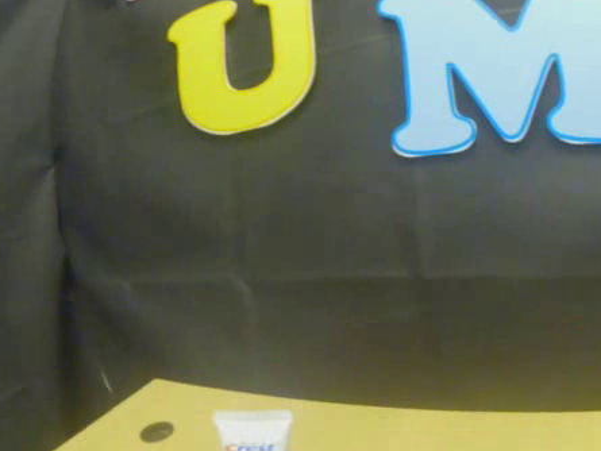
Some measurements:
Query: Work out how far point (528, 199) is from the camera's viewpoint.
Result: About 19.2in.
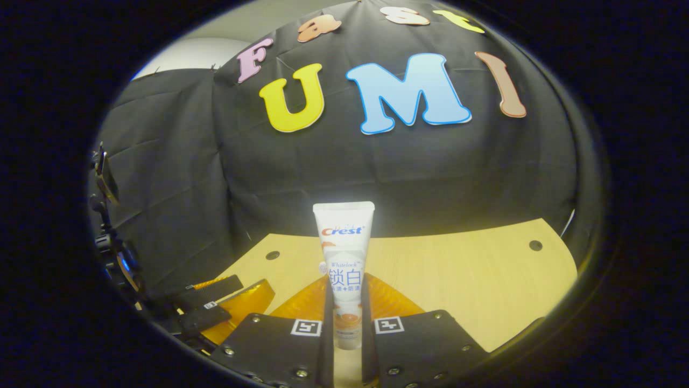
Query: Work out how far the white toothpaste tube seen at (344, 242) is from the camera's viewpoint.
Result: About 4.4in.
